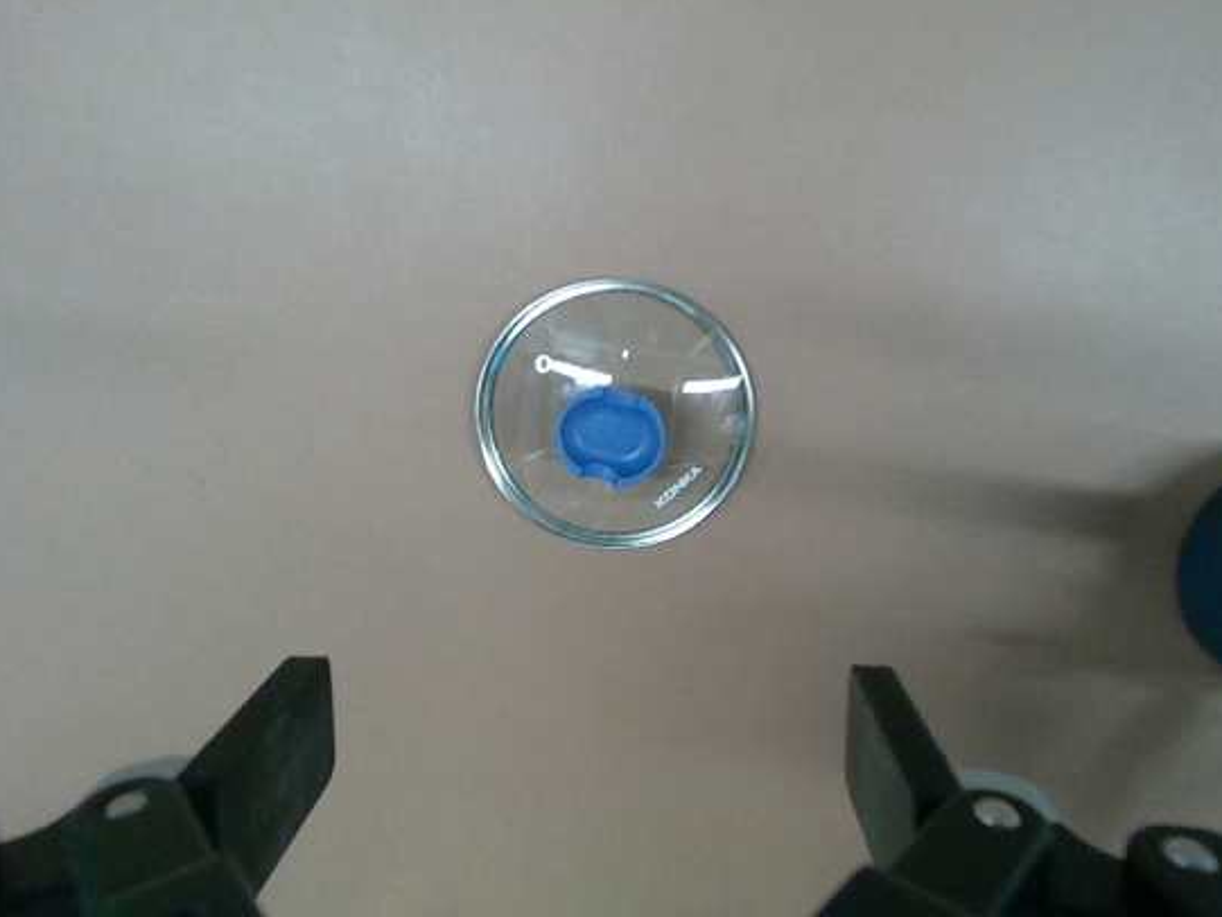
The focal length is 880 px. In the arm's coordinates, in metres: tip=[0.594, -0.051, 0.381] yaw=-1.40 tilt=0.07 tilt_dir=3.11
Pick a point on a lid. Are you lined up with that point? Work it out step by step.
Lid: at (615, 414)
Spot straight below the gripper: (636, 402)
Offset right in the image ≈ -0.012 m
Offset up in the image ≈ -0.006 m
Image right, in the arm's axes = (cos(yaw), sin(yaw)) = (cos(-1.40), sin(-1.40)) = (0.170, -0.985)
Image up, in the arm's axes = (-sin(yaw), cos(yaw)) = (0.985, 0.170)
Move = offset right * image right + offset up * image up = -0.012 * (0.170, -0.985) + (-0.006) * (0.985, 0.170) = (-0.008, 0.011) m
New position = tip + move = (0.594, -0.051) + (-0.008, 0.011) = (0.586, -0.040) m
Distance to move = sqrt((-0.008)^2 + 0.011^2) = 0.014 m
Lined up (within 0.02 m)? 0.014 < 0.02, so yes
